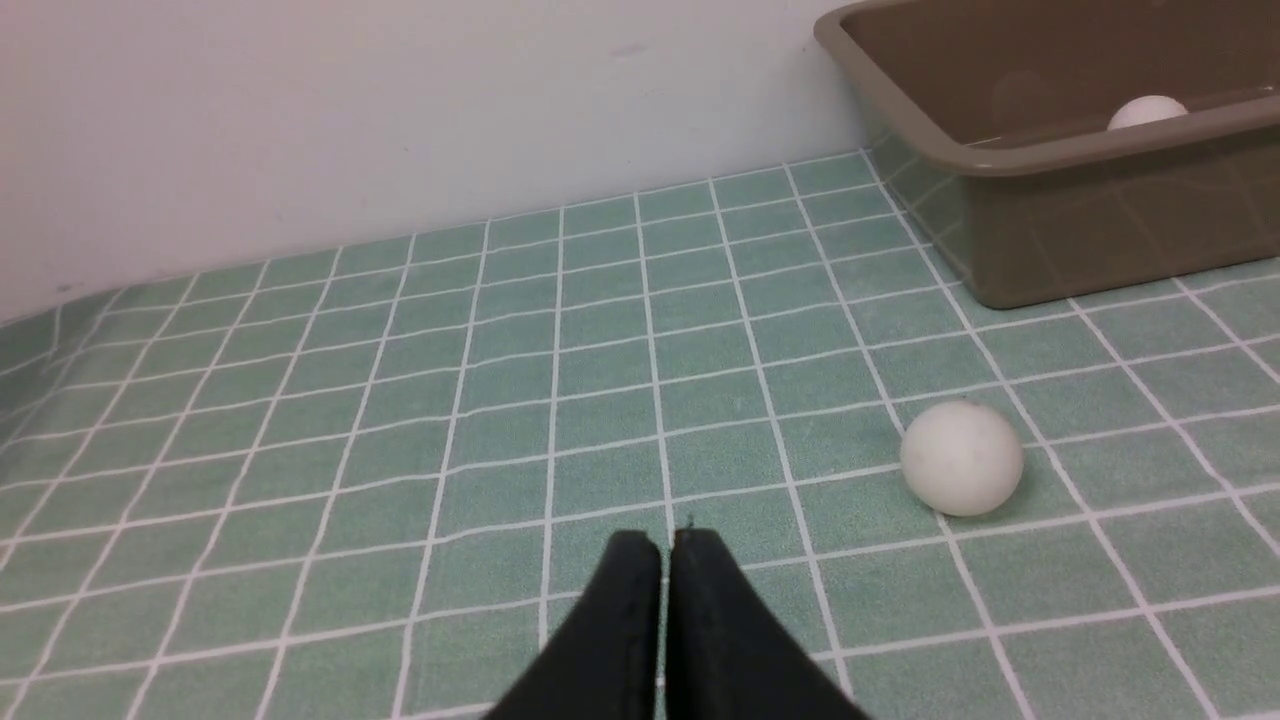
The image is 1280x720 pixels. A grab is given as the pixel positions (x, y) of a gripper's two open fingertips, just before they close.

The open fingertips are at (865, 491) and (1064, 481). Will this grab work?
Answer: Yes

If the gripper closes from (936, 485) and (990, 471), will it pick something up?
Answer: No

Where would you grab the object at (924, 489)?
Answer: [[869, 467], [1054, 487]]

